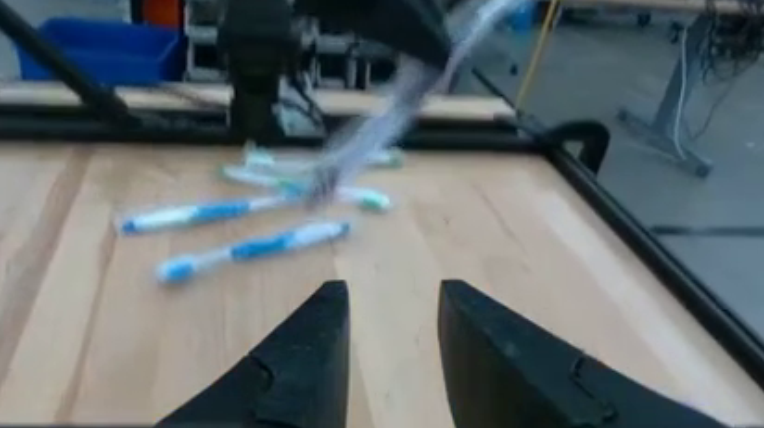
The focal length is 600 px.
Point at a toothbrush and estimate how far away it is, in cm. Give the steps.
Position in the image: (316, 234)
Edges: (157, 275), (347, 223)
Span in the image = sqrt((347 - 157)^2 + (275 - 223)^2) = 197 px
Actual span ≈ 18.1 cm
Depth = focal length * actual span / span in the image = 600 * 18.1 / 197 = 55.1 cm
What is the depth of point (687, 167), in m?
2.801
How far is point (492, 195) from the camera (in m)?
0.655
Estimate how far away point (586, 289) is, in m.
0.525
